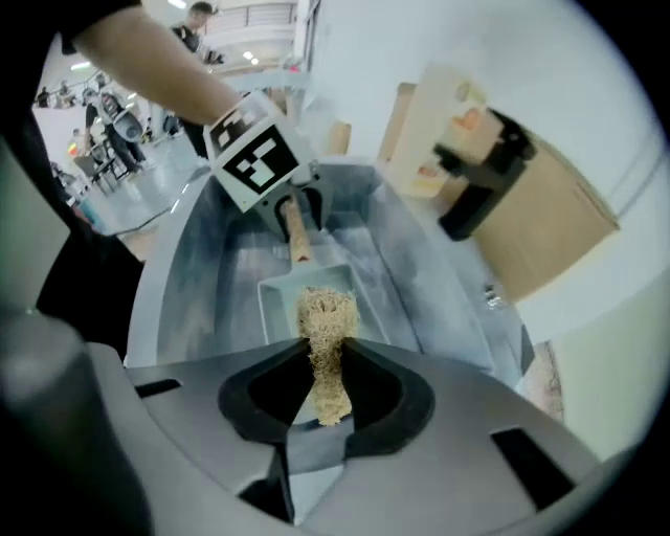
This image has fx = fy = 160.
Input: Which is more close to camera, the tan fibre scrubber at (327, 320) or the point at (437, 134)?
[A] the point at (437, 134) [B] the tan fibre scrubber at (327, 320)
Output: [B]
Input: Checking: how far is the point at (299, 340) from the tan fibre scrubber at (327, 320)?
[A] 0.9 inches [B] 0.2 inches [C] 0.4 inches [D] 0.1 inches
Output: [A]
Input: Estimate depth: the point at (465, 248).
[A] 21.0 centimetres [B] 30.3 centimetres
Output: [A]
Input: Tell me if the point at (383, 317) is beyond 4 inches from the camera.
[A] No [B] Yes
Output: [B]
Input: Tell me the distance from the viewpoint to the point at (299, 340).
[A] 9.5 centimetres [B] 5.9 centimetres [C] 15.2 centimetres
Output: [A]
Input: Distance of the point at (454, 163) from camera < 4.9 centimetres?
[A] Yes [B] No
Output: [B]
